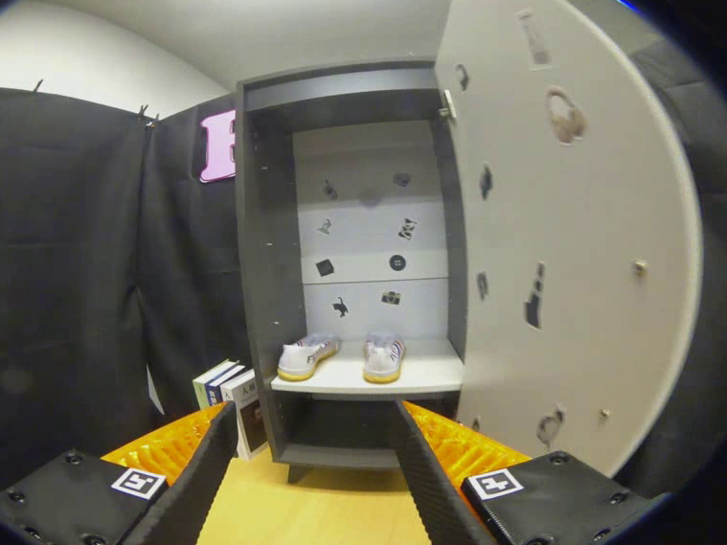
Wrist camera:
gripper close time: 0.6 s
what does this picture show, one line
A gripper's view of an open grey cabinet with a pair of white shoes inside, set in front of black curtains.

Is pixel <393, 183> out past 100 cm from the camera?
no

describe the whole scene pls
A tall dark grey cabinet stands on a light wood surface with its white door swung open to the right, and a pair of white shoes sits on a shelf inside. Small dark stickers decorate the cabinet's back panel and door, and a few books lean to its left in front of black curtains. Two gripper fingers with orange ribbed pads and black-and-white markers reach in from the bottom.

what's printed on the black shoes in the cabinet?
The shoes are white, not black, and the print on them isn't clearly readable.

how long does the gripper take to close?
0.6 s

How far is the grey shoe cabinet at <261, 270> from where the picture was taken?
51.4 cm

